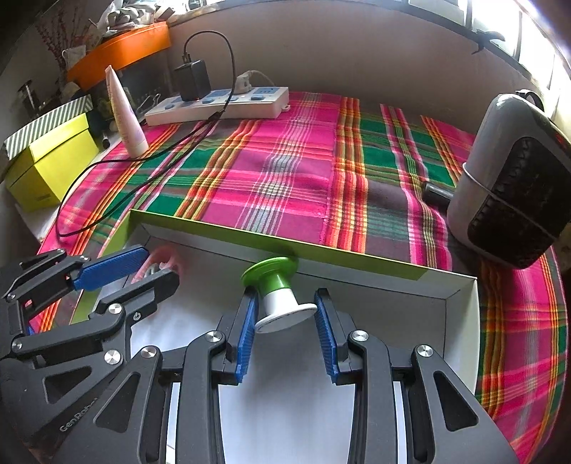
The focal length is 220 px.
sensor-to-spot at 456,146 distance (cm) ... 23
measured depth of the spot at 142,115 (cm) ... 36
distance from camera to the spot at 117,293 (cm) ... 9
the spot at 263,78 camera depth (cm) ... 34
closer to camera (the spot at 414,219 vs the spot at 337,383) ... spot at 337,383
